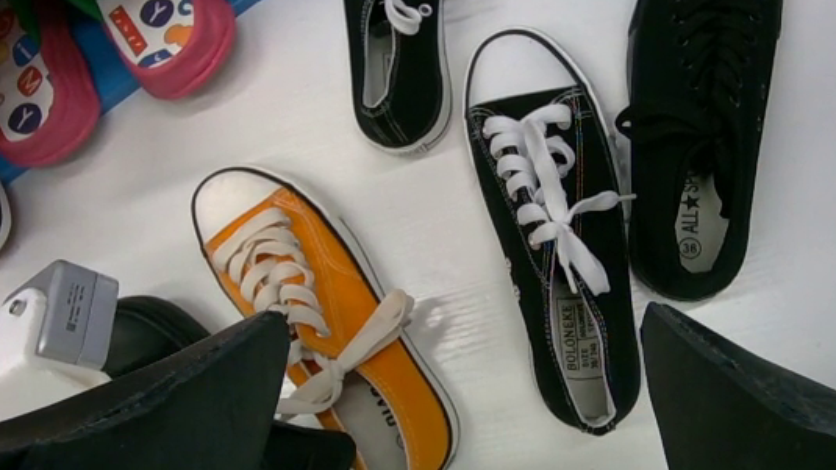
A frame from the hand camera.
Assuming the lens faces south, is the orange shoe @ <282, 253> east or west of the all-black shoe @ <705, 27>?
East.
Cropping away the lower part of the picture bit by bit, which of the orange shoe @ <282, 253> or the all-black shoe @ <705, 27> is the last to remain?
The all-black shoe.
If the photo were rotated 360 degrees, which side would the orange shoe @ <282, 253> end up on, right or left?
Left.
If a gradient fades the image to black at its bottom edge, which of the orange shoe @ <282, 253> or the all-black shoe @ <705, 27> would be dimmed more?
The orange shoe.
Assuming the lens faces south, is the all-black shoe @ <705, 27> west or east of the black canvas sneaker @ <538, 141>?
West.
